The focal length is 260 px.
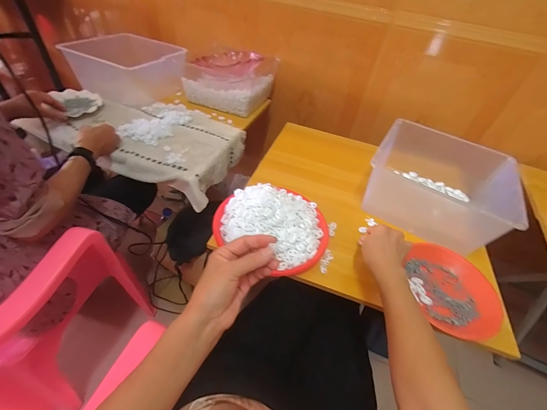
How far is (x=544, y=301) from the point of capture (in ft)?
2.64

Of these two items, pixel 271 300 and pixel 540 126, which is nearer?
pixel 271 300

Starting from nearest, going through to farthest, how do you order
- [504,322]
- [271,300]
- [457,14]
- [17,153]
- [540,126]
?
[17,153] → [504,322] → [271,300] → [457,14] → [540,126]

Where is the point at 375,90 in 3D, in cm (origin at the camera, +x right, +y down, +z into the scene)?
(37.4, -41.9, 95.6)

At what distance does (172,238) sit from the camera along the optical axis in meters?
0.82

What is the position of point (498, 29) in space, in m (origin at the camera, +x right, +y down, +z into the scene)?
(0.630, -0.493, 0.731)

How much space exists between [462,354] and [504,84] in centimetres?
89.7

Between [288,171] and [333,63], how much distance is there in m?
0.49

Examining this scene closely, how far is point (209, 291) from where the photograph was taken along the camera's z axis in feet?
0.96

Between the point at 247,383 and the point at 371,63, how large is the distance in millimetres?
1011

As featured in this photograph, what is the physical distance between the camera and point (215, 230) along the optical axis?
1.770ft

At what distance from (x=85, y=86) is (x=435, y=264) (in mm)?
1130

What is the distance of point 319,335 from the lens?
1.936 ft

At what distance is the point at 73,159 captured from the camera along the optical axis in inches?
22.33

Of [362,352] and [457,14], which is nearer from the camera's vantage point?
[362,352]

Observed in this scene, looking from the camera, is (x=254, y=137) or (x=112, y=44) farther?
(x=254, y=137)

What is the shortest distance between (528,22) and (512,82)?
0.15 m

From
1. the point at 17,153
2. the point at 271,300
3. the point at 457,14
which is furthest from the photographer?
the point at 457,14

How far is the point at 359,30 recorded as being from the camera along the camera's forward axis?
33.69 inches

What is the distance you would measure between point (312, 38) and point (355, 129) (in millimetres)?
373

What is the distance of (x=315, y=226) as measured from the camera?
56.3cm

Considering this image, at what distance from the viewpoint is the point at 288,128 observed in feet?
2.77

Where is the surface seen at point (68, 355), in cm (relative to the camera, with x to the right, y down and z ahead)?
(-59.8, 44.0, 76.0)
